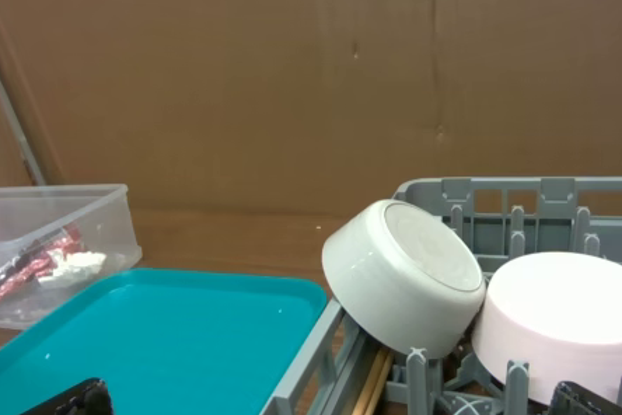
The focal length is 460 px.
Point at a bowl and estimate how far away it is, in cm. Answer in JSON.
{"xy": [402, 269], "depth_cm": 26.7}
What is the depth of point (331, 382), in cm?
27.1
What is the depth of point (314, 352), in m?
0.243
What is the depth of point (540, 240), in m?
0.451
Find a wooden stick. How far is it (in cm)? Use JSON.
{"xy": [357, 412], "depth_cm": 29.0}
